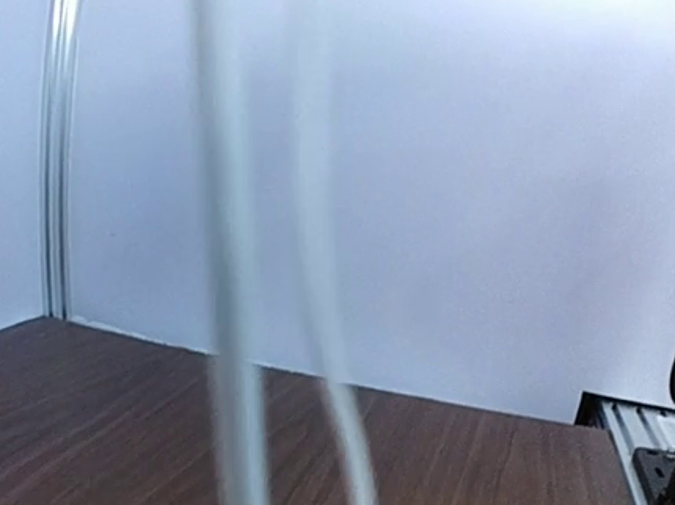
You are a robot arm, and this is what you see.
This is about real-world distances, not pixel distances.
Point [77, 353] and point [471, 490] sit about 428mm from each other.
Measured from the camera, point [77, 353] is 524mm away.
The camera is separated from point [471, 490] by 341mm.
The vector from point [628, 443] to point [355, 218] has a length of 356mm.
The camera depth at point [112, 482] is 307mm.
